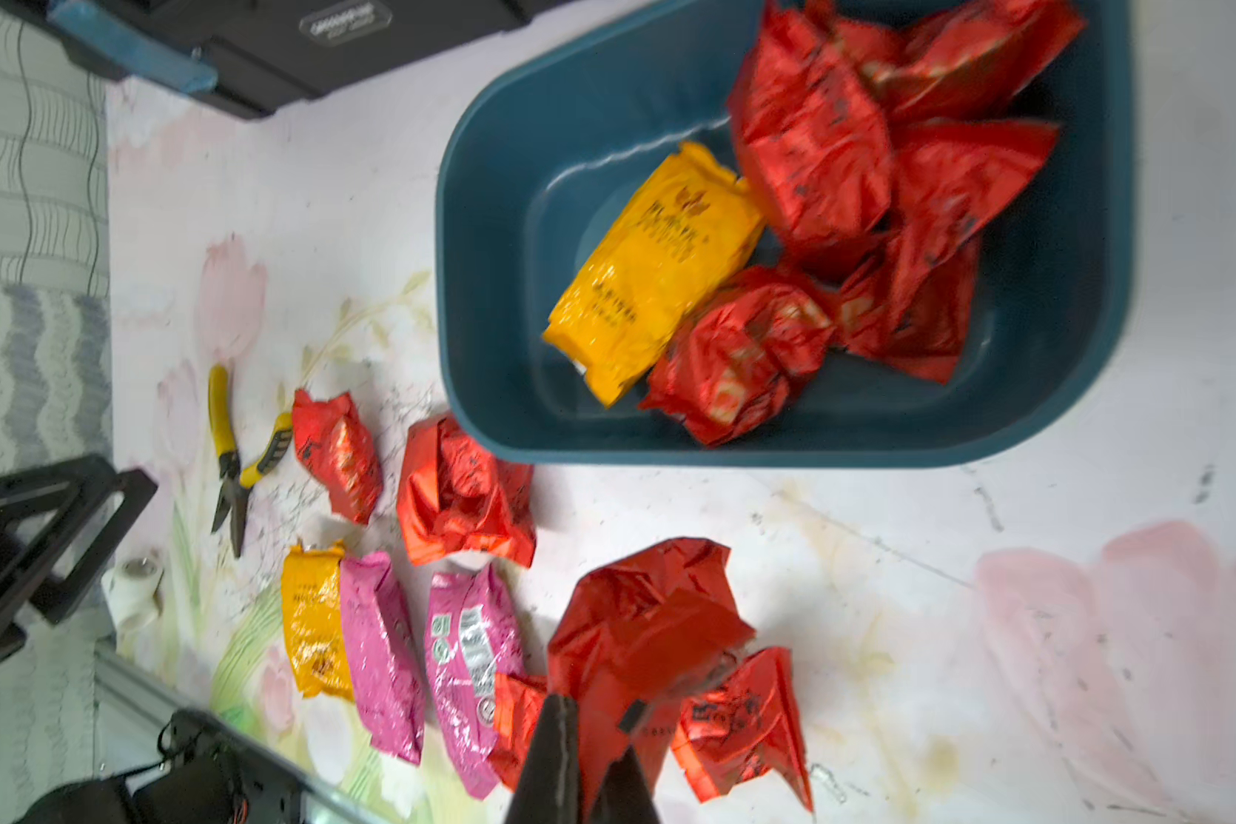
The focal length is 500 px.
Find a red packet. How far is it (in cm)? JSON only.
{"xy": [464, 494], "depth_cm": 28.5}
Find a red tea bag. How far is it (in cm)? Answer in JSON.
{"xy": [740, 359], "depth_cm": 20.4}
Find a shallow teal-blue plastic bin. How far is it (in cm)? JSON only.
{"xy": [573, 127], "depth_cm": 25.1}
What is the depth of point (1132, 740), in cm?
18.1
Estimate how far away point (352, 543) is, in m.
0.381
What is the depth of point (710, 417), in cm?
19.9
